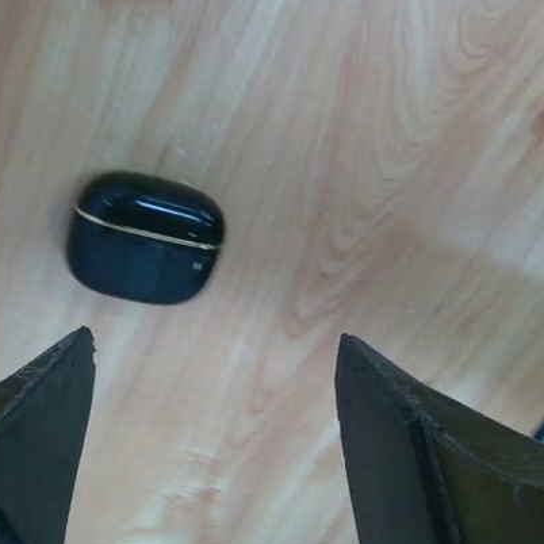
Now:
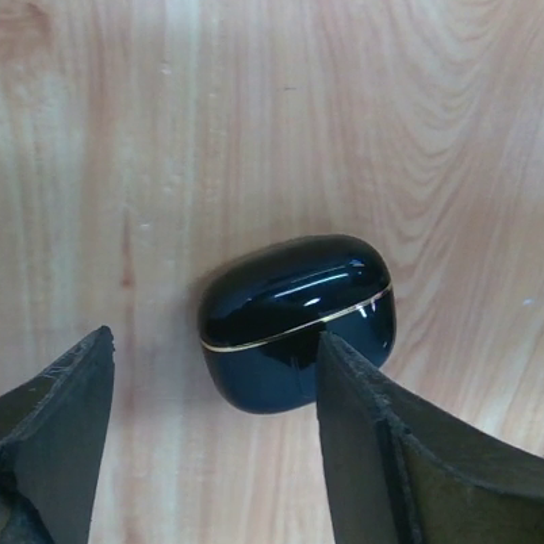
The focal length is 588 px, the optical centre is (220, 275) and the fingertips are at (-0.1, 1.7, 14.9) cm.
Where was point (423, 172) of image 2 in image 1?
[375, 189]
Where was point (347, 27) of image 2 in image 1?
[361, 71]
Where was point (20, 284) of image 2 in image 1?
[78, 158]
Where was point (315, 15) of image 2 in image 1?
[346, 55]
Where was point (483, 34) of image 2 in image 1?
[445, 112]
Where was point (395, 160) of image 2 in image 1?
[361, 174]
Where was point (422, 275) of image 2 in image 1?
[349, 263]
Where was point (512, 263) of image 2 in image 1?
[411, 278]
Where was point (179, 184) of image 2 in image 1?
[214, 130]
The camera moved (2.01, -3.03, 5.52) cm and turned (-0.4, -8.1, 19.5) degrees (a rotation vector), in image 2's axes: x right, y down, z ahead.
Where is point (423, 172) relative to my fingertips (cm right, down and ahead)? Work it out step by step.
Match in image 1: (375, 189)
Lens distortion: small
With the camera's turn undone = (375, 189) rotated by (0.4, 8.1, -19.5) degrees = (426, 117)
Parallax in y = 117 - 172 = -55 px
Pixels from centre = 117 - 275 = -158 px
Depth = (focal length * move down - pixels from centre * move ahead) / parallax = (588 * (-3.03) - (-158) * 5.52) / (-55) = (-1781.64 - (-872.16)) / (-55) = -909.48 / (-55) = 16.5 cm
Right of the camera = (x - centre x) * depth / focal length = (423 - 220) * 16.5 / 588 = 5.7 cm
Down from the camera = (y - centre y) * depth / focal length = (172 - 275) * 16.5 / 588 = -2.9 cm
From the fingertips = (right, down, depth) - fingertips = (5.7, -2.9, 16.5) - (-0.1, 1.7, 14.9) = (5.8, -4.6, 1.6) cm
Is that point where the fingertips would close? no
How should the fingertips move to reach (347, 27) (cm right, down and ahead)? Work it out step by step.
Match in image 1: (361, 71)
Lens distortion: small
With the camera's turn undone = (361, 71) rotated by (0.4, 8.1, -19.5) degrees = (370, 8)
Parallax in x = 370 - 347 = 23 px
Pixels from centre = 370 - 220 = 150 px
Depth = (focal length * move right - pixels from centre * move ahead) / parallax = (588 * 2.01 - 150 * 5.52) / 23 = (1181.88 - 828) / 23 = 353.88 / 23 = 15.4 cm
Right of the camera = (x - centre x) * depth / focal length = (347 - 220) * 15.4 / 588 = 3.3 cm
Down from the camera = (y - centre y) * depth / focal length = (27 - 275) * 15.4 / 588 = -6.5 cm
From the fingertips = (right, down, depth) - fingertips = (3.3, -6.5, 15.4) - (-0.1, 1.7, 14.9) = (3.4, -8.2, 0.5) cm
Is that point where the fingertips would close? no
